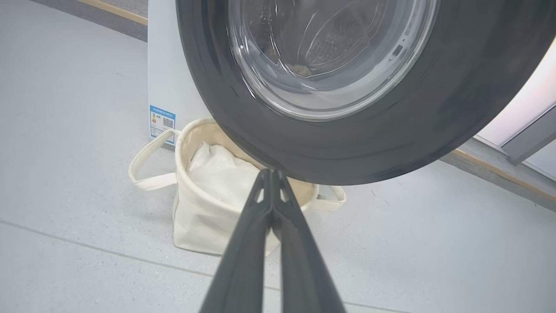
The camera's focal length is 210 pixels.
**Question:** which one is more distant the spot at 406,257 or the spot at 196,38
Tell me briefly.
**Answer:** The more distant is the spot at 406,257.

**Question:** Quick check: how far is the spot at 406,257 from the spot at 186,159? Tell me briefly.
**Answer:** 76.2 cm or so.

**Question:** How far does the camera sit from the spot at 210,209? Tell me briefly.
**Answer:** I'd estimate 35.5 cm.

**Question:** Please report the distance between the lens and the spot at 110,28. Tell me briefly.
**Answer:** The camera is 106.7 cm from the spot at 110,28.

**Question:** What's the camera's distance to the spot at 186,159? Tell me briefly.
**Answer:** That's 49.2 cm.

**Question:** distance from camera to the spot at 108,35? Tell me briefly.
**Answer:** Its depth is about 101.6 cm.

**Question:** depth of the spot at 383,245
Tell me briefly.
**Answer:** That's 70.4 cm.

